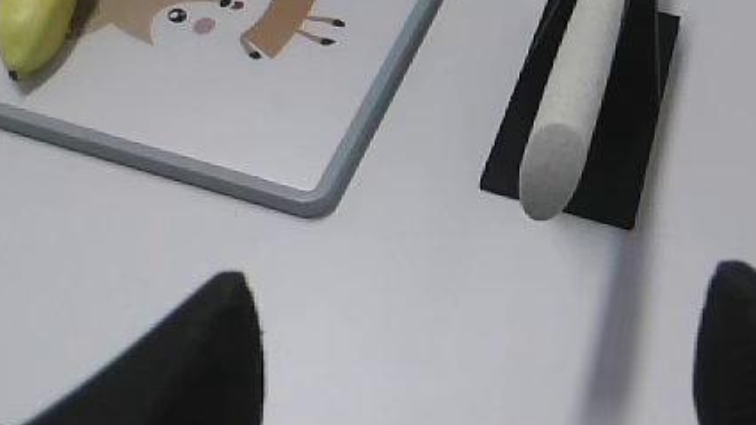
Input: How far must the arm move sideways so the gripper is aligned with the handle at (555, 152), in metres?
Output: Estimate: 0.024m right.
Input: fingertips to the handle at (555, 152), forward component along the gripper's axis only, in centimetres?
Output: 14.4cm along the approach axis.
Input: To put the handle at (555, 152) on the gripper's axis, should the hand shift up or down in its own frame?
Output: Go down.
